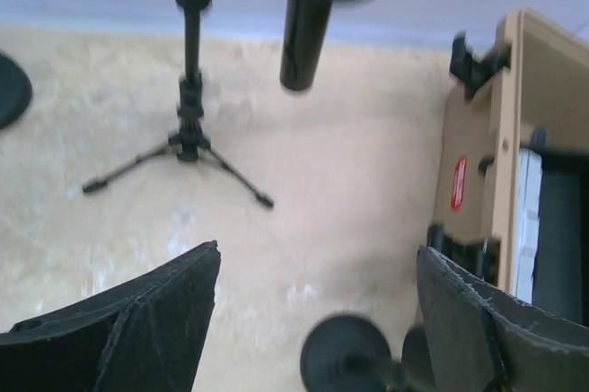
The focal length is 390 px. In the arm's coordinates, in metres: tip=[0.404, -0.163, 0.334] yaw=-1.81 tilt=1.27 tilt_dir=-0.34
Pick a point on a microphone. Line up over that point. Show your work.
Microphone: at (305, 11)
Spot straight below the gripper: (236, 319)
Offset right in the picture ≈ 0.004 m
Offset up in the picture ≈ 0.200 m
Picture right, in the arm's axes = (cos(yaw), sin(yaw)) = (cos(-1.81), sin(-1.81)) = (-0.237, -0.972)
Picture up, in the arm's axes = (-sin(yaw), cos(yaw)) = (0.972, -0.237)
Move = offset right · picture right + offset up · picture up = 0.004 · (-0.237, -0.972) + 0.200 · (0.972, -0.237) = (0.193, -0.051) m
Target = tip + move = (0.404, -0.163) + (0.193, -0.051) = (0.597, -0.214) m
Length of the move = √(0.193² + (-0.051)²) = 0.200 m
Lined up before the move (within 0.02 m)? 0.200 ≥ 0.02, so no
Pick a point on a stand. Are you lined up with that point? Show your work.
Stand: at (189, 141)
Spot straight below the gripper: (236, 319)
Offset right in the picture ≈ -0.074 m
Offset up in the picture ≈ 0.166 m
Picture right, in the arm's axes = (cos(yaw), sin(yaw)) = (cos(-1.81), sin(-1.81)) = (-0.237, -0.972)
Picture up, in the arm's axes = (-sin(yaw), cos(yaw)) = (0.972, -0.237)
Move = offset right · picture right + offset up · picture up = -0.074 · (-0.237, -0.972) + 0.166 · (0.972, -0.237) = (0.179, 0.033) m
Target = tip + move = (0.404, -0.163) + (0.179, 0.033) = (0.583, -0.130) m
Length of the move = √(0.179² + 0.033²) = 0.182 m
Lined up (within 0.02 m)? 0.182 ≥ 0.02, so no
